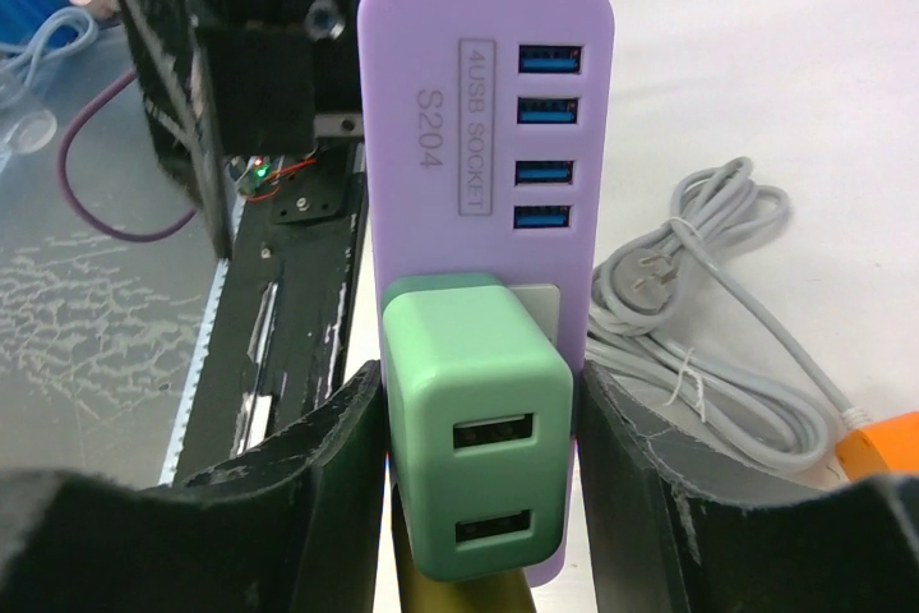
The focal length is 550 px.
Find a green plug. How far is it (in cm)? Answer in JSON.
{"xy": [475, 420], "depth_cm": 8.4}
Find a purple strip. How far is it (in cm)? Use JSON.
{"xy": [489, 141], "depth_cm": 10.6}
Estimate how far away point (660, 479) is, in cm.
7.2
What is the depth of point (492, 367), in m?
0.083
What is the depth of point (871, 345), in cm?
32.6
